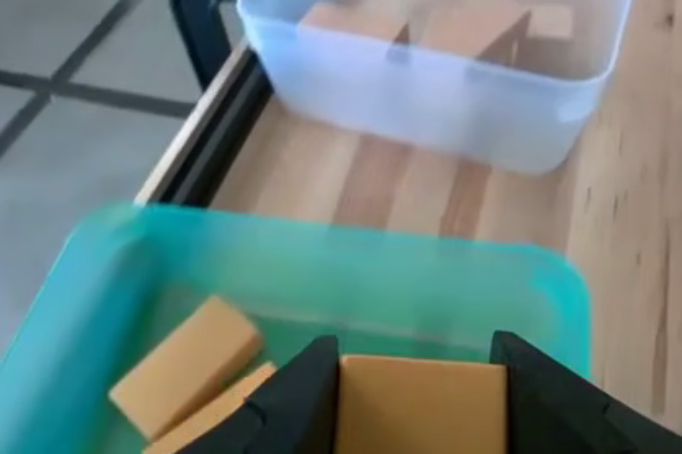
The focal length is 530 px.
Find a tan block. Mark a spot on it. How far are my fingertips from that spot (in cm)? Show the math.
Where the fingertips would meet: at (415, 363), depth: about 11.0 cm
Tan block: at (211, 347), depth: about 22.2 cm
Forward = object depth - fingertip depth = 22.2 - 11.0 = 11.2 cm
Right of the fingertips: about -7.5 cm
Down from the fingertips: about 1.3 cm
Distance = sqrt(forward^2 + right^2 + down^2) = sqrt(11.2^2 + (-7.5)^2 + 1.3^2) = 13.5 cm
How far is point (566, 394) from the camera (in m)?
0.079
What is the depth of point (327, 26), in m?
0.312
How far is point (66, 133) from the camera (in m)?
1.605
